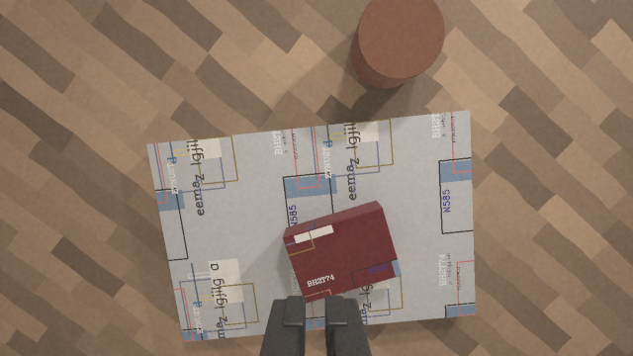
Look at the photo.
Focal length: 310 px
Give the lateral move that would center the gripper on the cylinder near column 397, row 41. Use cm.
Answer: 5.1 centimetres right.
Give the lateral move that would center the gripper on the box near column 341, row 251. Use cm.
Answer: 1.9 centimetres right.
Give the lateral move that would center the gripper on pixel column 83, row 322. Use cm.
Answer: 20.2 centimetres left.
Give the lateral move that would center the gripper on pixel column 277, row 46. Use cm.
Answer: 2.8 centimetres left.
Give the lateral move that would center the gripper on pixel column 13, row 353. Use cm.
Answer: 26.8 centimetres left.
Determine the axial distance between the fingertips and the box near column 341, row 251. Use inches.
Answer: Roughly 2.7 inches.
